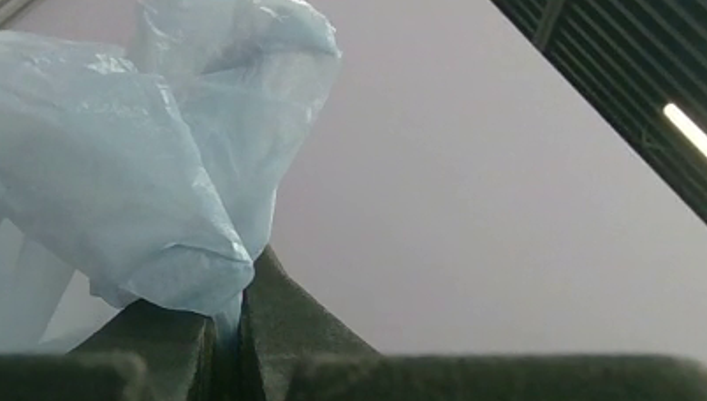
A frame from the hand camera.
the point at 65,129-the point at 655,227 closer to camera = The point at 65,129
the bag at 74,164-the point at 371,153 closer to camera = The bag at 74,164
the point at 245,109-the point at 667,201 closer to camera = The point at 245,109
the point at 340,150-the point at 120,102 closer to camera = The point at 120,102
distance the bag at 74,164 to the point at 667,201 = 0.799 m
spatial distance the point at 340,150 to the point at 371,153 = 0.034 m
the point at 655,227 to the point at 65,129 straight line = 0.789 m
